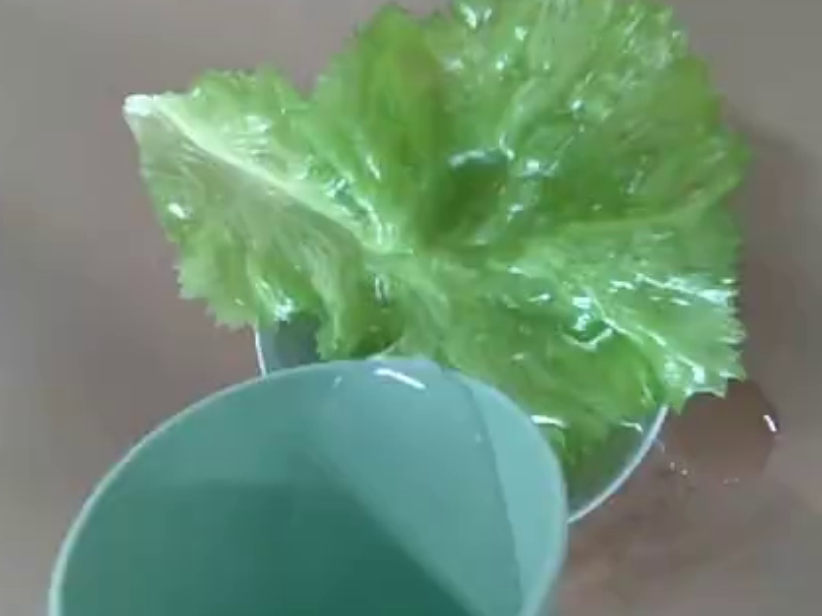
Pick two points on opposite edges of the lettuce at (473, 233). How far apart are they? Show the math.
Real size ~ 13.9 cm
Endpoints: (228, 324), (734, 138)
Size in pixels = sqrt((734 - 228)**2 + (324 - 138)**2) = 539 px
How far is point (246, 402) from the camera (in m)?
0.137
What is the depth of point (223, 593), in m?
0.140
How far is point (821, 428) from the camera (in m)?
0.205
